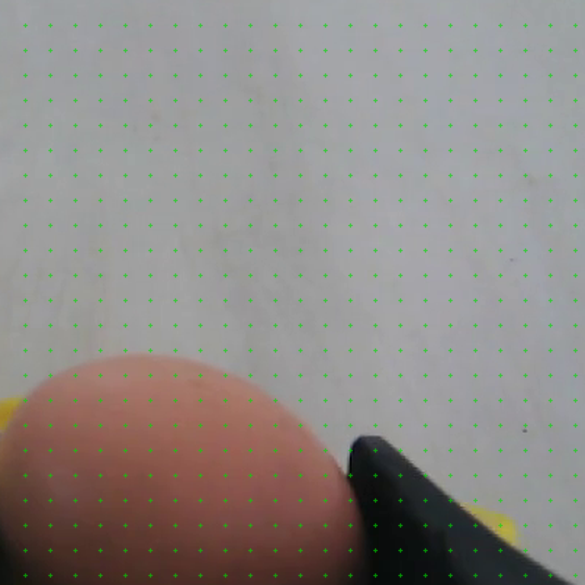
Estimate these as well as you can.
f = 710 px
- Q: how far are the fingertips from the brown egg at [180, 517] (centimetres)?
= 2.7
